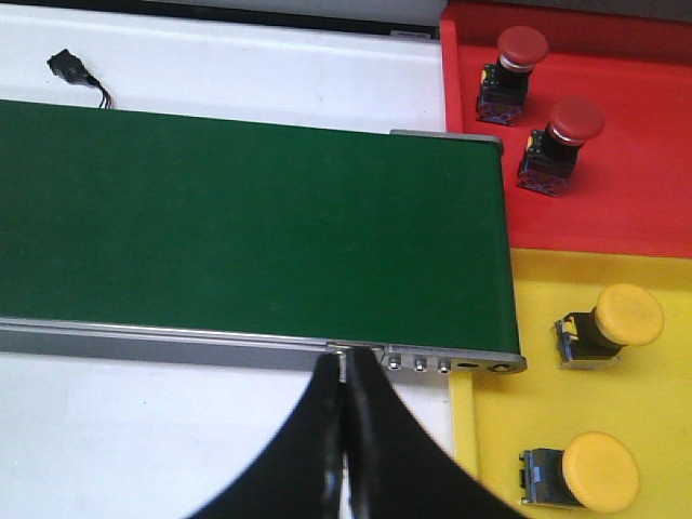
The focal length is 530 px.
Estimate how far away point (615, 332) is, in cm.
30.4
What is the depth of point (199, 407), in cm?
34.2
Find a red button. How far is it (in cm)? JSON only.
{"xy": [522, 43], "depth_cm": 40.2}
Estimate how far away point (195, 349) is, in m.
0.315
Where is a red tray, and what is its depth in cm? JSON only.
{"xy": [625, 204], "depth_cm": 43.2}
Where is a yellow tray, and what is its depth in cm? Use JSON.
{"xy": [638, 400], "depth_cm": 35.9}
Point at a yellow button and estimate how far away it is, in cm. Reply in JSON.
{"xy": [599, 467], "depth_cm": 26.5}
